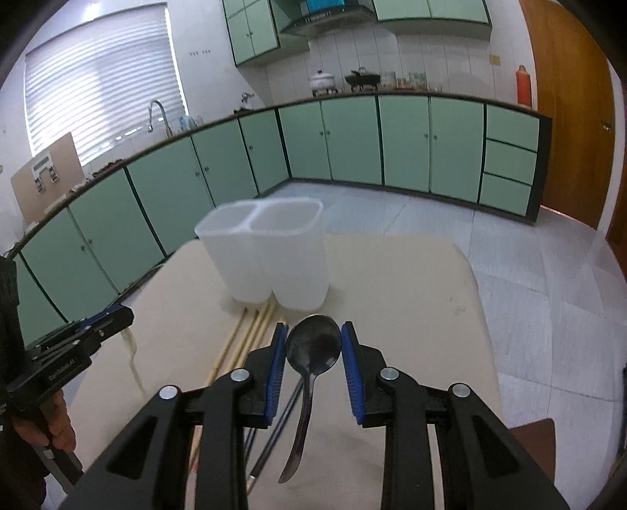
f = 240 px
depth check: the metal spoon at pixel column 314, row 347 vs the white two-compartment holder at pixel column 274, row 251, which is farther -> white two-compartment holder
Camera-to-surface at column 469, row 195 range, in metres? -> 1.35
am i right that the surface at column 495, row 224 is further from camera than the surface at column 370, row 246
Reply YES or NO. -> YES
